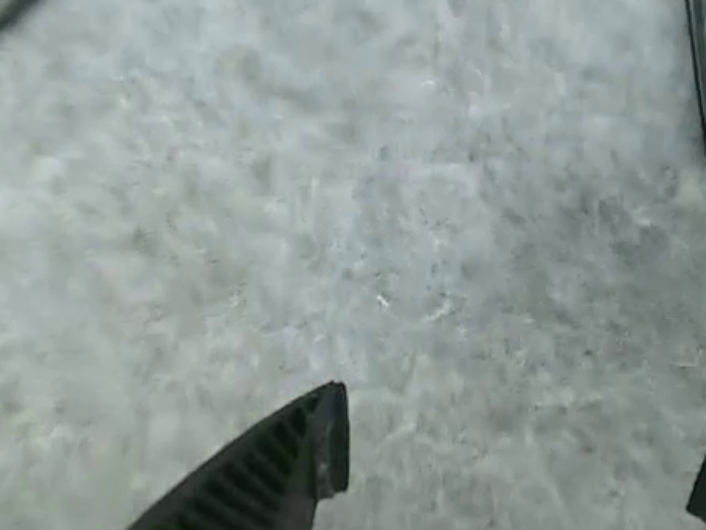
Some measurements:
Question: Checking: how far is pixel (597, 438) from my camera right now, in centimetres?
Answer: around 19.9 cm

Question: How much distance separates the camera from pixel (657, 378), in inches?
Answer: around 7.7 in

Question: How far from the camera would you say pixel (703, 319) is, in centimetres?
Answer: around 19.0 cm

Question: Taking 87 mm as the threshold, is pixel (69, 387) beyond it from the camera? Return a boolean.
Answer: true

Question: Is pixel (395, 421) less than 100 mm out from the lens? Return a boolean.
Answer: false

